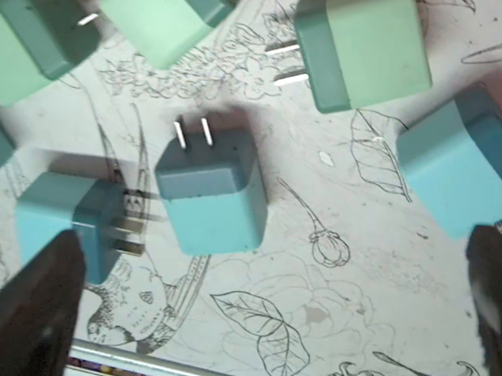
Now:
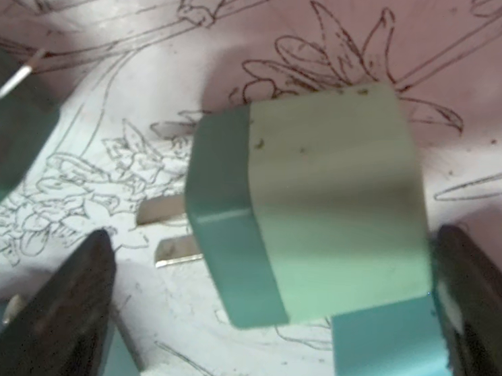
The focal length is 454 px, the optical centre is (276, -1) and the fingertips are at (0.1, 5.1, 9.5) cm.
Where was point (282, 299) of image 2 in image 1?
[345, 83]
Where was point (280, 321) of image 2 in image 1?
[345, 106]
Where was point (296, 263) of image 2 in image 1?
[350, 52]
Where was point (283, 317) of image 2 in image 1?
[346, 100]
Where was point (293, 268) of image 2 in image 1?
[349, 56]
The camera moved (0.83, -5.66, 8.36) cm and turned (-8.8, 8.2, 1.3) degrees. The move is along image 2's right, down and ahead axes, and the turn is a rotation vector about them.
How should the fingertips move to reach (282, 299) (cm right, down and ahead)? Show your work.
Same point in image 1: (345, 83)
Lens distortion: small
Without the rotation = (345, 83) rotated by (8.8, -8.2, -1.3) degrees = (280, 11)
Disparity in y = 11 - 299 = -288 px
Pixels from centre = 11 - (-1) = 12 px
Depth = (focal length * move down - pixels from centre * move ahead) / disparity = (454 * (-5.66) - 12 * 8.36) / (-288) = (-2569.64 - 100.32) / (-288) = -2669.96 / (-288) = 9.3 cm
Right of the camera ≈ 0.1 cm
Down from the camera ≈ 5.7 cm
Offset = (right, down, depth) - fingertips = (0.1, 5.7, 9.3) - (0.1, 5.1, 9.5) = (0.0, 0.6, -0.2) cm
If I closed now, would that point be between the fingertips? yes
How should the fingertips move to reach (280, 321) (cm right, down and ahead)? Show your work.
Same point in image 1: (345, 106)
Lens distortion: small
Without the rotation = (345, 106) rotated by (8.8, -8.2, -1.3) degrees = (280, 33)
Disparity in y = 33 - 321 = -288 px
Pixels from centre = 33 - (-1) = 34 px
Depth = (focal length * move down - pixels from centre * move ahead) / disparity = (454 * (-5.66) - 34 * 8.36) / (-288) = (-2569.64 - 284.24) / (-288) = -2853.88 / (-288) = 9.9 cm
Right of the camera ≈ 0.1 cm
Down from the camera ≈ 6.6 cm
Offset = (right, down, depth) - fingertips = (0.1, 6.6, 9.9) - (0.1, 5.1, 9.5) = (0.0, 1.5, 0.4) cm
If I closed now, would that point be between the fingertips? maybe
